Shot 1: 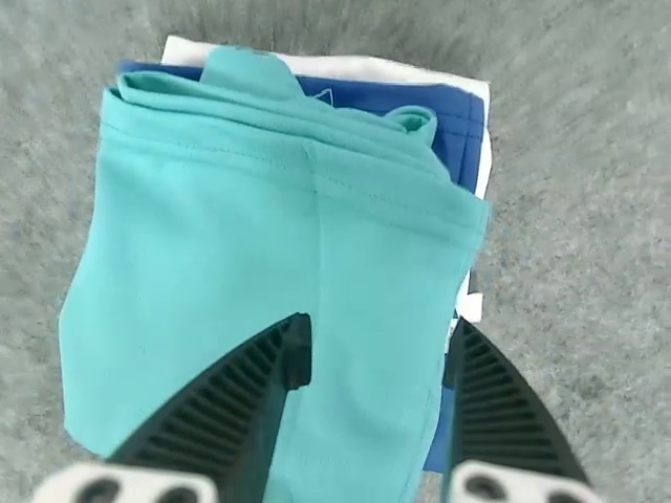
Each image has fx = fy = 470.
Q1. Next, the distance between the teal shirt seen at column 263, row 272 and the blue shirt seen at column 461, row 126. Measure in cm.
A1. approx 9 cm

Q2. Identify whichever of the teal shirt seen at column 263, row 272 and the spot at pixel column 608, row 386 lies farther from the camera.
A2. The more distant is the spot at pixel column 608, row 386.

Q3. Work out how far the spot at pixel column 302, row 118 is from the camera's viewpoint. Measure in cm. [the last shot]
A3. About 16 cm.

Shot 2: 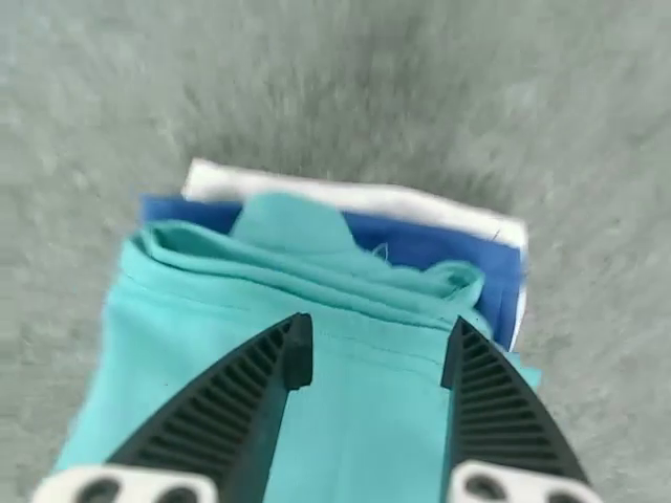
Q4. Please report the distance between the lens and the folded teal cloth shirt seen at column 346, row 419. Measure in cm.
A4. The folded teal cloth shirt seen at column 346, row 419 sits about 16 cm away.

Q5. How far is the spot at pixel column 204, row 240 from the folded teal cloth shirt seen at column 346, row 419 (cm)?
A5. 8 cm

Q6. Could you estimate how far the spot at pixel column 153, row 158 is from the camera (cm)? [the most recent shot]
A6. Approximately 21 cm.

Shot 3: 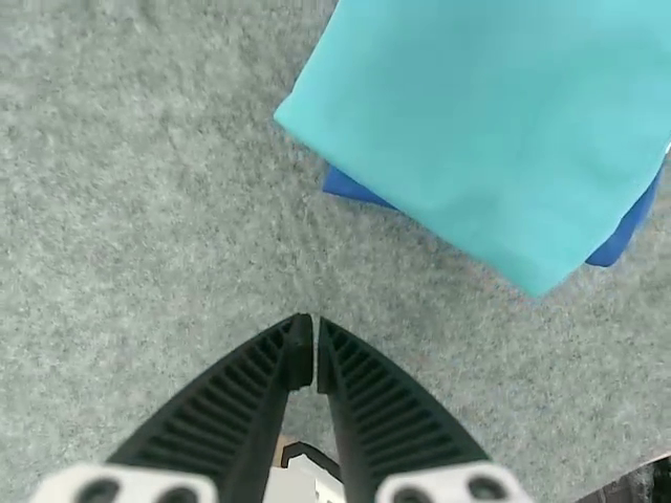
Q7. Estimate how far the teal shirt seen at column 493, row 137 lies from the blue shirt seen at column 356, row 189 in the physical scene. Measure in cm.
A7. About 6 cm.

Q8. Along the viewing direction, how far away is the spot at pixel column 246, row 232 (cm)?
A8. I'd estimate 25 cm.

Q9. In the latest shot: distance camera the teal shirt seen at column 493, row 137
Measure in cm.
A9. I'd estimate 19 cm.

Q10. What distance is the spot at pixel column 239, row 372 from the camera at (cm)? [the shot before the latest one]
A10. 11 cm, roughly.

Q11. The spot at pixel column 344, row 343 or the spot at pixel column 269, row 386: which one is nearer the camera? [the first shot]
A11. The closer one is the spot at pixel column 269, row 386.

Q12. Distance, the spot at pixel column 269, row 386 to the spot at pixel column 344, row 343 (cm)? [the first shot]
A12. Looks like 7 cm.

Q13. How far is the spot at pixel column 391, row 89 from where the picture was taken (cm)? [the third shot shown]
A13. 19 cm.

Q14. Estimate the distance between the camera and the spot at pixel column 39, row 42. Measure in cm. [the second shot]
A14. I'd say 20 cm.

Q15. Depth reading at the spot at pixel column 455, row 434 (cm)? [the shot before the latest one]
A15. 9 cm from the camera.

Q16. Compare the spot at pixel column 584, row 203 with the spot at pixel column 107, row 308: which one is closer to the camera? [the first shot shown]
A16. The spot at pixel column 107, row 308 is nearer.

